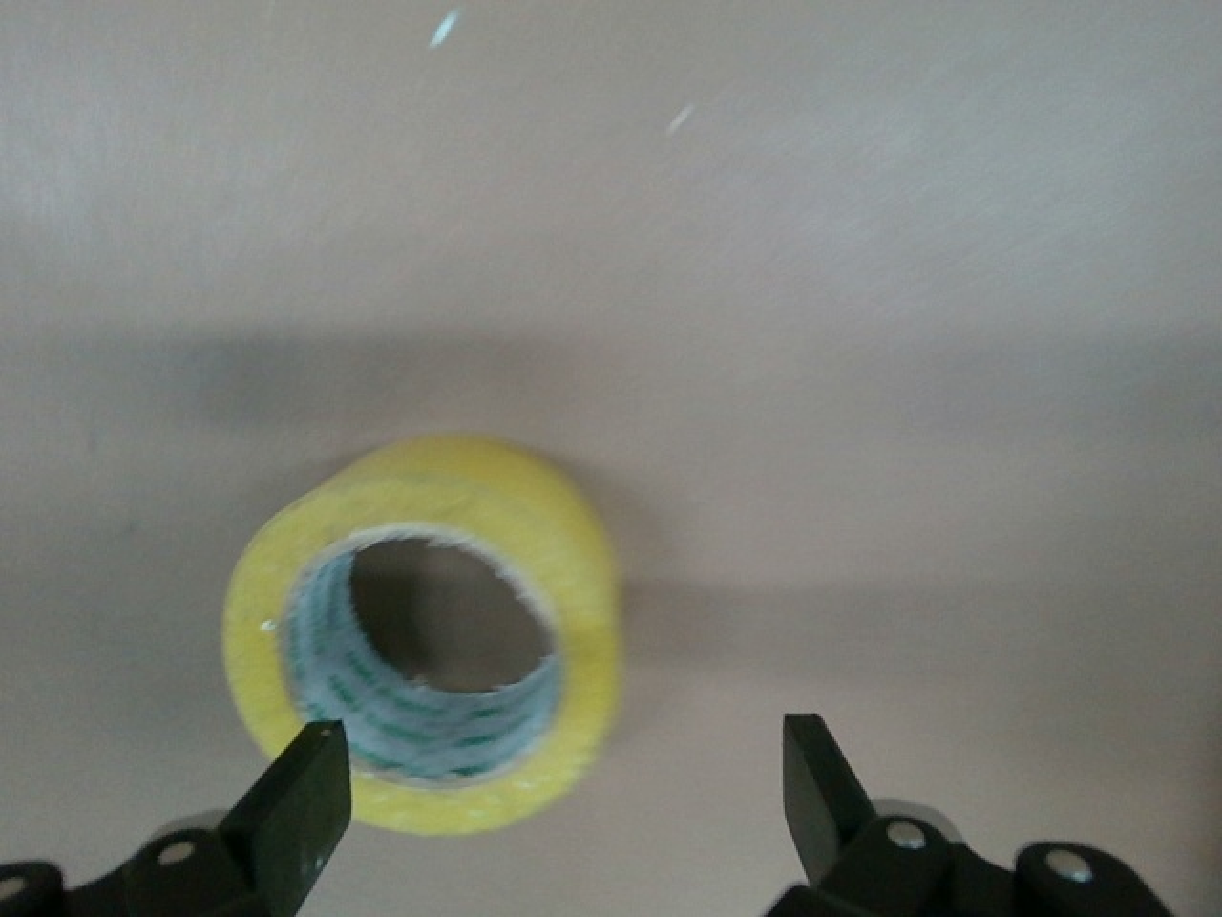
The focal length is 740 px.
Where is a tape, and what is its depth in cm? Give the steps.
Pixel: (447, 763)
Opposite edges: (224, 642), (617, 629)
Span in the image = sqrt((617 - 224)^2 + (642 - 629)^2) = 393 px
True span: about 10.5 cm
Depth = focal length * true span / span in the image = 740 * 10.5 / 393 = 19.8 cm
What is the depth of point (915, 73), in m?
0.21
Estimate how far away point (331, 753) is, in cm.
14.1
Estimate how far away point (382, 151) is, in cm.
21.2
